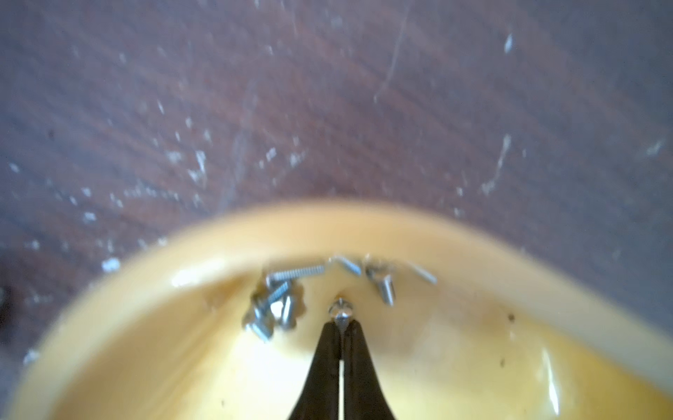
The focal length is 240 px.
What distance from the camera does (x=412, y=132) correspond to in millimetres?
88

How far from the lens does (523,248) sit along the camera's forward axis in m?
0.094

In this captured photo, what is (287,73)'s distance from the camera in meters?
0.085

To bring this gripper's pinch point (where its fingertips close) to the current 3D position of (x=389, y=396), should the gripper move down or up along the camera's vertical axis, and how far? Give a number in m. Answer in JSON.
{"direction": "down", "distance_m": 0.026}

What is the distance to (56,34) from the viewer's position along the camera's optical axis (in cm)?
8.4

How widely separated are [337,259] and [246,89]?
2.72 inches

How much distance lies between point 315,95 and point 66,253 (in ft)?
0.387

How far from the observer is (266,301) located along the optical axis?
0.320 feet

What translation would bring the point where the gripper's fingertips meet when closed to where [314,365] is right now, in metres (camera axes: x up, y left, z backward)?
(0.005, 0.007, 0.023)

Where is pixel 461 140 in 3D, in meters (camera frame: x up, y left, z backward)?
(0.023, -0.047, -0.088)

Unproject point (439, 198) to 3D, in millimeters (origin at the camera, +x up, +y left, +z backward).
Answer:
(3, -40, -91)

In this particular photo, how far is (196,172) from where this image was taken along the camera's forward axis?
0.091 meters

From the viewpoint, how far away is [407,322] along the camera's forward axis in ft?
0.322

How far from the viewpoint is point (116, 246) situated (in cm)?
9.6

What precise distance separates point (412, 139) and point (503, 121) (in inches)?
1.33

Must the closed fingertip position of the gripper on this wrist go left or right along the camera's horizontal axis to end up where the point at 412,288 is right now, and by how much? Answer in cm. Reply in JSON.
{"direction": "right", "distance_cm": 3.0}

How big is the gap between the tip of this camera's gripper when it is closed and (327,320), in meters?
0.008

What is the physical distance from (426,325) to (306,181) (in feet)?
0.243

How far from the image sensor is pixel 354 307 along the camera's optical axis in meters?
0.097

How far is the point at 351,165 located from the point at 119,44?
0.093 metres

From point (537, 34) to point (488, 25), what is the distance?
0.69 inches

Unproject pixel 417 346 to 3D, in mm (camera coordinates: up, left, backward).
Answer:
(-55, -34, -100)
